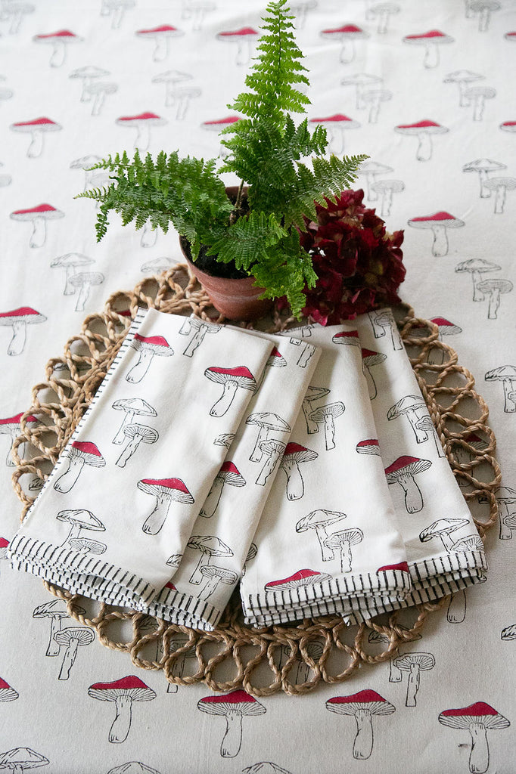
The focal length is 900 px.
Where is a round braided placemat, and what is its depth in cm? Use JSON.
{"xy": [237, 639], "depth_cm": 67.1}
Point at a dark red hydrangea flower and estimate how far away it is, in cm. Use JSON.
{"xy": [351, 261], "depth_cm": 73.3}
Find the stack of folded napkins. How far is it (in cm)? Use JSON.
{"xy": [253, 480], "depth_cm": 70.0}
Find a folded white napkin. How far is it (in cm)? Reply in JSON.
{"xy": [326, 500], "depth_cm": 69.3}
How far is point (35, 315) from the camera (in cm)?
84.6
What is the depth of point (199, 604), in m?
0.659
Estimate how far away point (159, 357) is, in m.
0.763
